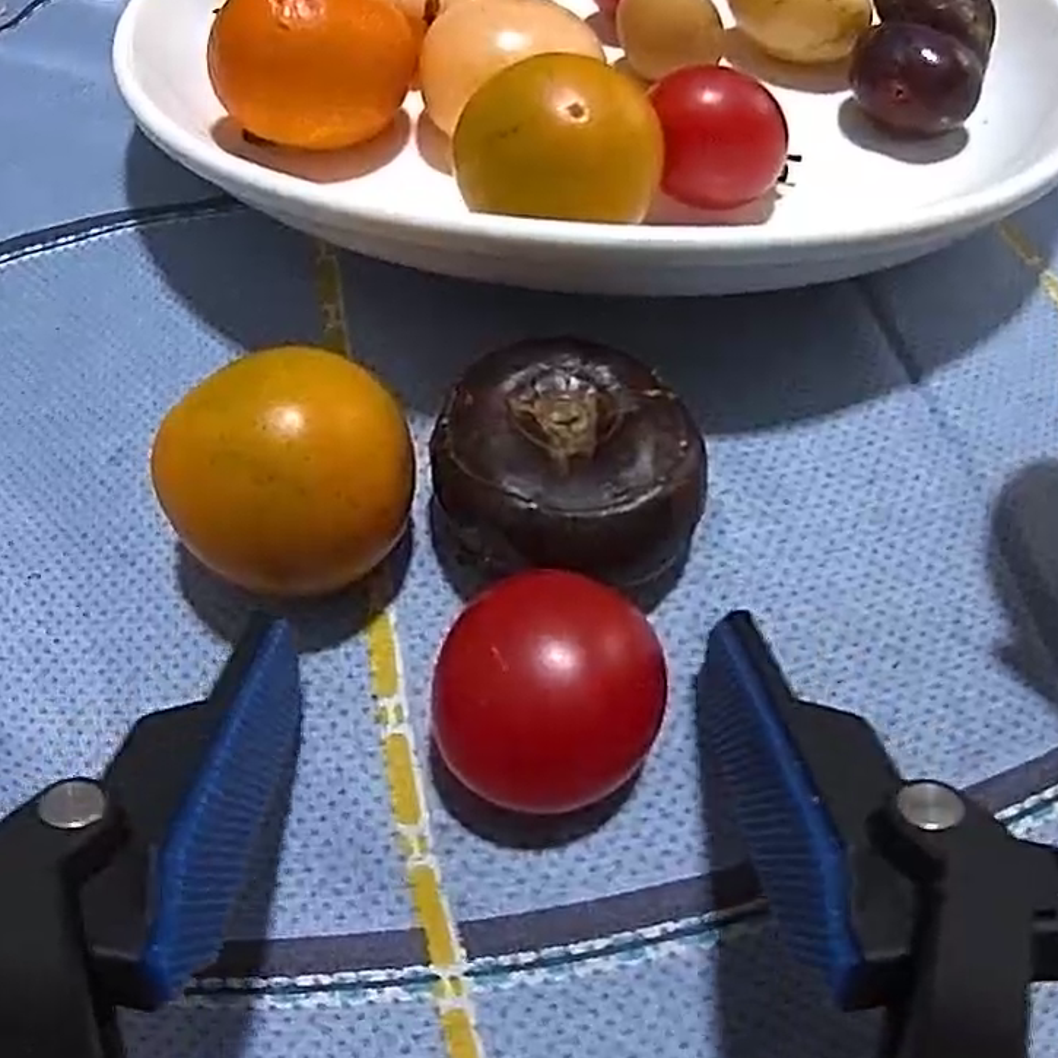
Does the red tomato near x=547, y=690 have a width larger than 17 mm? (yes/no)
yes
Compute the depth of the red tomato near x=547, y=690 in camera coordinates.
103 mm
